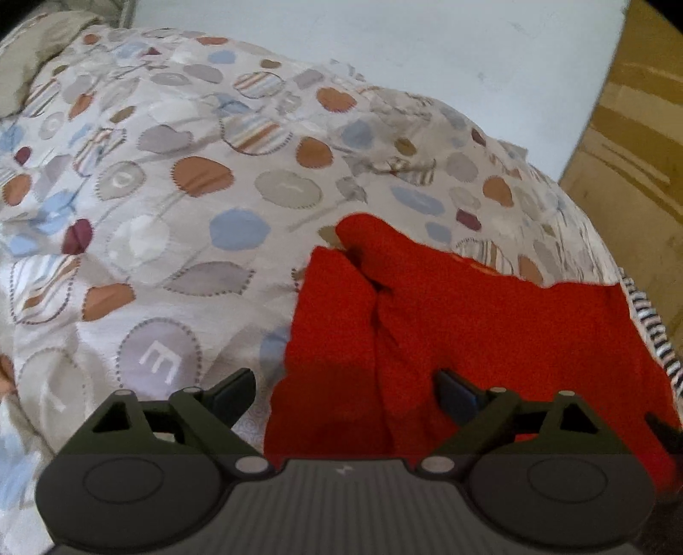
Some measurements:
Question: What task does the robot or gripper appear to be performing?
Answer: Handling a cloth item on bedding

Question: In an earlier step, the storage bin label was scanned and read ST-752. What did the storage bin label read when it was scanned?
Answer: ST-752

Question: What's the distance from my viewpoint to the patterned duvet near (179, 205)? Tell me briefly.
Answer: Estimated at 243 mm.

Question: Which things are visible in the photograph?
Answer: Gripper, red fabric, patterned bedding, pale wall, brown panel

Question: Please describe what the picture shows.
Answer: A dark two-fingered gripper is positioned in front of a red piece of fabric lying on light bedding printed with multicoloured shapes.

